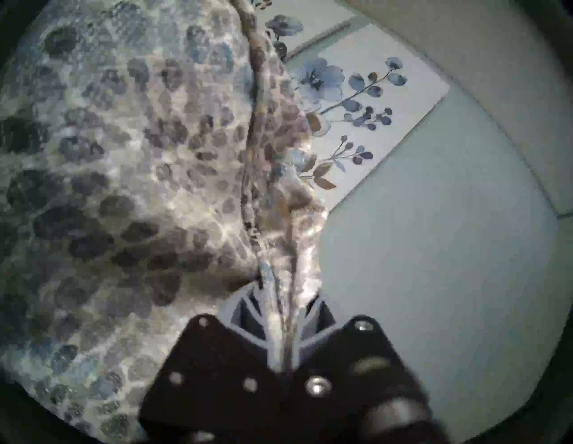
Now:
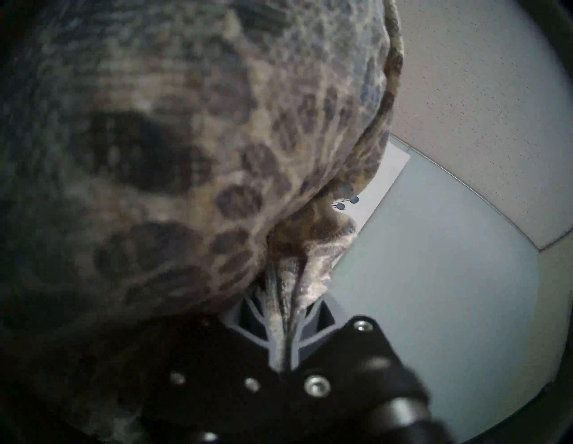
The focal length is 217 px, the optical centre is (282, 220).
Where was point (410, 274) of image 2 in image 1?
[431, 205]
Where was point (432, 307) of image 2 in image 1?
[446, 239]
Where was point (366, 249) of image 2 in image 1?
[391, 173]
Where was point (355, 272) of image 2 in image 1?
[377, 194]
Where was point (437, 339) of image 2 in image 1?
[446, 271]
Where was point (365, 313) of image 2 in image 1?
[380, 233]
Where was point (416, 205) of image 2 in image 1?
[449, 138]
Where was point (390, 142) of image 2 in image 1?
[432, 70]
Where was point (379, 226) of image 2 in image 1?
[409, 152]
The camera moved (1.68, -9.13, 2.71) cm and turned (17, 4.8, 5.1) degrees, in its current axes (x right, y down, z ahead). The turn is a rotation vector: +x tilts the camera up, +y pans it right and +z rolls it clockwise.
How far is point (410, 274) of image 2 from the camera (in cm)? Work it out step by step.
Match in image 1: (431, 205)
Lens distortion: too large to triangulate
Depth by eye ≈ 93.5 cm
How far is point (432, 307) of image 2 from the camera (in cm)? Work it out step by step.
Match in image 1: (446, 239)
Lens distortion: too large to triangulate
Depth by eye ≈ 87.5 cm
